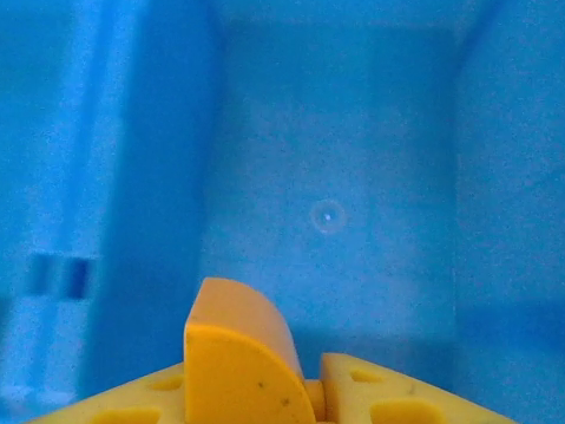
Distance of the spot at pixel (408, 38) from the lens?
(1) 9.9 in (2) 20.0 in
1
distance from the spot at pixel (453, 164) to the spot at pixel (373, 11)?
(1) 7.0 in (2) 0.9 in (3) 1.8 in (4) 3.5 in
4
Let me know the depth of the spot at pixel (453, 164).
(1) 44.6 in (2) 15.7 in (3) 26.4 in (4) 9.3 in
4
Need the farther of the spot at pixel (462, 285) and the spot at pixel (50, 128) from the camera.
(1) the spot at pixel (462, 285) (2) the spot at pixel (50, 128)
2
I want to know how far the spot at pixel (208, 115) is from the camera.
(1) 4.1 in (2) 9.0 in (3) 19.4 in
2
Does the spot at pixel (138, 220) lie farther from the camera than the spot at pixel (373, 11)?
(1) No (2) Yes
1
